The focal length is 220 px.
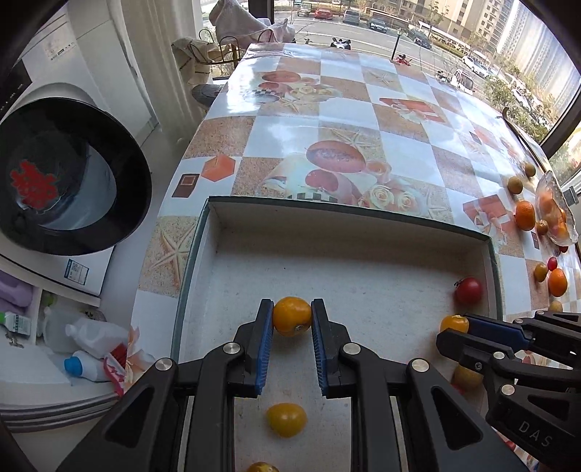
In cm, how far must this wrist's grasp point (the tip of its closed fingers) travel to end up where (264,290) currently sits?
2.1

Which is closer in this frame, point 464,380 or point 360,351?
point 360,351

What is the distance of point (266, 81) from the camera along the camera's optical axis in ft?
0.778

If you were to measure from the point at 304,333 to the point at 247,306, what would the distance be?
39mm

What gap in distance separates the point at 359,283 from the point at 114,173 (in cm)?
46.0

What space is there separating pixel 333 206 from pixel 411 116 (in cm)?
21.7

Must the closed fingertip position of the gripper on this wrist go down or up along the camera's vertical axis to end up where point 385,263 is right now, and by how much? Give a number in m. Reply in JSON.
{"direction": "up", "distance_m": 0.024}

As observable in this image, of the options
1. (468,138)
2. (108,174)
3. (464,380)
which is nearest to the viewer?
(464,380)

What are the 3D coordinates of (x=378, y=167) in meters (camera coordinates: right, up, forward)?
(0.077, 0.073, 0.183)

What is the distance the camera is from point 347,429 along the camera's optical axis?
10.4cm

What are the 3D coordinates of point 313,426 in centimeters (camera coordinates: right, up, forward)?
(1.3, -11.0, 10.5)

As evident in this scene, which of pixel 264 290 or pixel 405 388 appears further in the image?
pixel 264 290

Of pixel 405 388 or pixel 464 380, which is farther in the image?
pixel 464 380

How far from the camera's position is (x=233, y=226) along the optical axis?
14.9cm

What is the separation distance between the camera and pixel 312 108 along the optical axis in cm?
21.2

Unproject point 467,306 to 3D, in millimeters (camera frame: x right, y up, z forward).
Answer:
(140, -47, 135)

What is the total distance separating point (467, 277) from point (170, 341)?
232mm

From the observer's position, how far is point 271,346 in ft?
0.411

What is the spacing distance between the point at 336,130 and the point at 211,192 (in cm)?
13.4

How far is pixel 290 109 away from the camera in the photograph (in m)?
0.209

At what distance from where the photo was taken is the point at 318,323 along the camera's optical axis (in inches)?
3.87

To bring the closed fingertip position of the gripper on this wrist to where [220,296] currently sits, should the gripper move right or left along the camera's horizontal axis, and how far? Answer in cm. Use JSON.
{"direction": "left", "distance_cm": 4.6}

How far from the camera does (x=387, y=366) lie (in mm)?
70

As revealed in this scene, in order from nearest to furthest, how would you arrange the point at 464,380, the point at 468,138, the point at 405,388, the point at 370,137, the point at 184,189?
the point at 405,388 → the point at 464,380 → the point at 184,189 → the point at 370,137 → the point at 468,138

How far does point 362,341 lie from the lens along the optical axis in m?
0.127

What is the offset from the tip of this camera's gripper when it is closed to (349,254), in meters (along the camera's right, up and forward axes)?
(0.039, 0.030, 0.018)

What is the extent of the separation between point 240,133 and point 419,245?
18.7 centimetres
